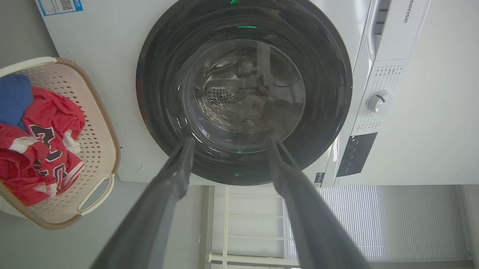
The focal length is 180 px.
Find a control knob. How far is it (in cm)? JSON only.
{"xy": [380, 102], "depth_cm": 42.1}
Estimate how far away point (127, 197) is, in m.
0.732
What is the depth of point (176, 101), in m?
0.449
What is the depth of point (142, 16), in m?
0.374
